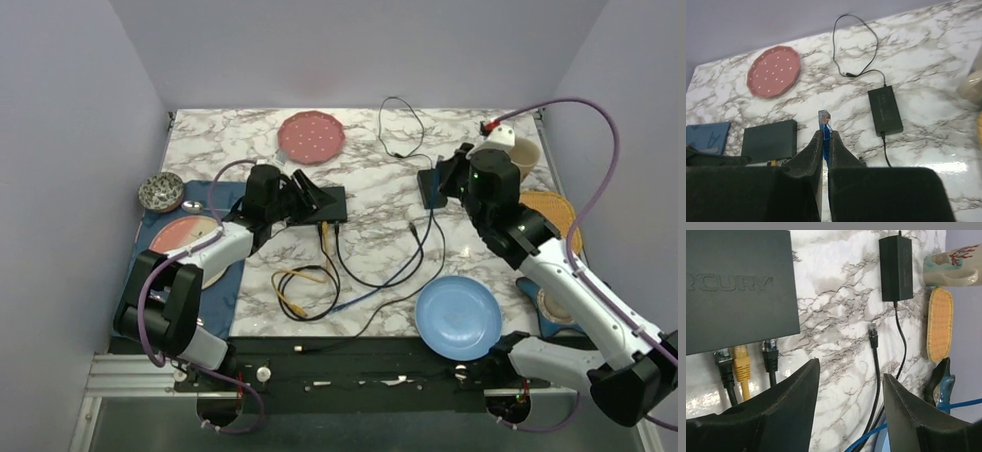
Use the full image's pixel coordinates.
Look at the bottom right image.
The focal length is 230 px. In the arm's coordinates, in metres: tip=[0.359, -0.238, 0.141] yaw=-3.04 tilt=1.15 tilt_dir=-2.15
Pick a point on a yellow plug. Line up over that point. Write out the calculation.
Yellow plug: at (741, 363)
Going straight down, the gripper lands at: (752, 363)
Gap right in the picture ≈ -0.019 m
Gap up in the picture ≈ 0.004 m
Picture right, in the arm's axes = (cos(yaw), sin(yaw)) = (cos(-3.04), sin(-3.04)) = (-0.995, -0.101)
Picture up, in the arm's axes = (-sin(yaw), cos(yaw)) = (0.101, -0.995)
Move = gap right * picture right + gap up * picture up = -0.019 * (-0.995, -0.101) + 0.004 * (0.101, -0.995) = (0.019, -0.002) m
Target = tip + move = (0.359, -0.238) + (0.019, -0.002) = (0.378, -0.240) m
Length of the move = sqrt(0.019^2 + (-0.002)^2) = 0.019 m
Lined up to begin with (within 0.02 m)? 0.019 < 0.02, so yes
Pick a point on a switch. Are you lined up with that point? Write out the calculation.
Switch: at (727, 284)
Going straight down, the gripper lands at: (752, 363)
Gap right in the picture ≈ -0.033 m
Gap up in the picture ≈ 0.068 m
Picture right, in the arm's axes = (cos(yaw), sin(yaw)) = (cos(-3.04), sin(-3.04)) = (-0.995, -0.101)
Picture up, in the arm's axes = (-sin(yaw), cos(yaw)) = (0.101, -0.995)
Move = gap right * picture right + gap up * picture up = -0.033 * (-0.995, -0.101) + 0.068 * (0.101, -0.995) = (0.040, -0.064) m
Target = tip + move = (0.359, -0.238) + (0.040, -0.064) = (0.399, -0.302) m
Length of the move = sqrt(0.040^2 + (-0.064)^2) = 0.075 m
Lined up (within 0.02 m)? 0.075 >= 0.02, so no
